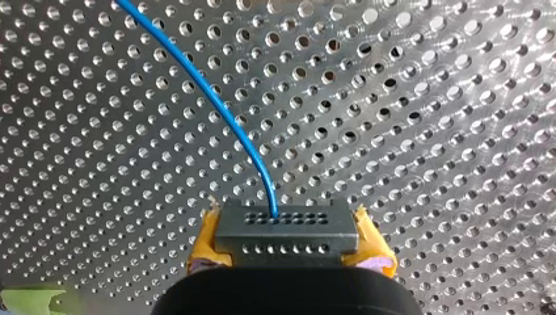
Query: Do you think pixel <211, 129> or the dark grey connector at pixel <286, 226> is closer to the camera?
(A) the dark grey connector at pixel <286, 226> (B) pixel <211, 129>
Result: A
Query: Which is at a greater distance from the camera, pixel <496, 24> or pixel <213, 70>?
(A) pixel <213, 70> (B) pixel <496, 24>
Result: A
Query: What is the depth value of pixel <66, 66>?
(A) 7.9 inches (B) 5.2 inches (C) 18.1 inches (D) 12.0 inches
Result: D
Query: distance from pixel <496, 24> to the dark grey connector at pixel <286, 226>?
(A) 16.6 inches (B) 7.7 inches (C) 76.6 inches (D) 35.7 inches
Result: B
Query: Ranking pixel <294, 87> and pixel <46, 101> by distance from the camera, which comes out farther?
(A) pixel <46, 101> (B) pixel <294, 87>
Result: A
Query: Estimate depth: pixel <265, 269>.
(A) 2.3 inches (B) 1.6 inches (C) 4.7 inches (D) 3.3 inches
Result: D
